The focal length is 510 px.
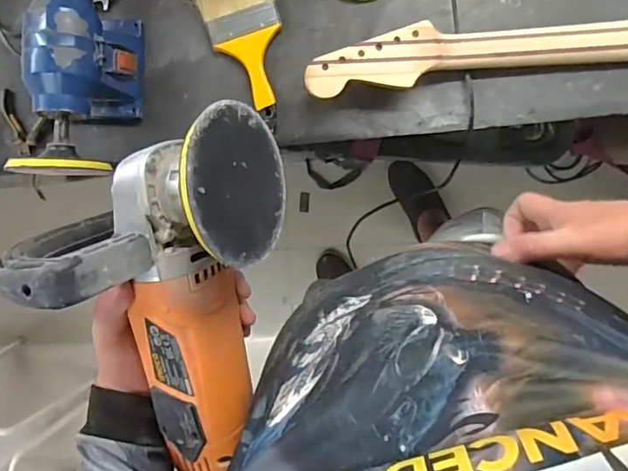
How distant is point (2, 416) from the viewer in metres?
1.513

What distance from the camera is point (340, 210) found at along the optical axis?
1.463m

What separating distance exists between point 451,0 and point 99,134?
510mm

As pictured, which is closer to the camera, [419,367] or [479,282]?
[419,367]

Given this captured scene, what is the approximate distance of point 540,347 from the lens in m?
0.279

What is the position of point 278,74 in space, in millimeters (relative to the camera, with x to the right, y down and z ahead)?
(-49, -221, 675)

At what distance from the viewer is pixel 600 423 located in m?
0.218

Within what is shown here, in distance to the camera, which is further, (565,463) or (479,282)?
(479,282)

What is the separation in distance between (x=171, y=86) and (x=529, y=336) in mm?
587

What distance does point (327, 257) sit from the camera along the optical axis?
4.641 feet

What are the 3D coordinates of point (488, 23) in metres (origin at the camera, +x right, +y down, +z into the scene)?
(0.227, -0.278, 0.654)

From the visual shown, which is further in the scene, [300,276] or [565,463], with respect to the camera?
[300,276]

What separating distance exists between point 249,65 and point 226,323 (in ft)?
1.264

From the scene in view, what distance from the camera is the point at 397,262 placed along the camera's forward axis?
1.391 feet

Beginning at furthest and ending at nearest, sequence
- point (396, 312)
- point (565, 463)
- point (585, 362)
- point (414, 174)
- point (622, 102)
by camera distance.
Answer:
point (414, 174) → point (622, 102) → point (396, 312) → point (585, 362) → point (565, 463)

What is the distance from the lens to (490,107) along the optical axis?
2.173ft

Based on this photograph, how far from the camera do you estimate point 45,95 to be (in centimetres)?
59.1

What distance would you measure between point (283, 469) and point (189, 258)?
0.169 m

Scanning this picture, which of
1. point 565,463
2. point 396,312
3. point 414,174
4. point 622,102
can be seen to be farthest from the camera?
point 414,174

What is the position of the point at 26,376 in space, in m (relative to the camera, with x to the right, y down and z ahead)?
(-0.889, 0.433, 1.570)

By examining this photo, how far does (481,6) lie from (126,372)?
602 mm

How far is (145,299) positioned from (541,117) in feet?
1.767

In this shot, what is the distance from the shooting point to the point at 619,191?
139.7cm
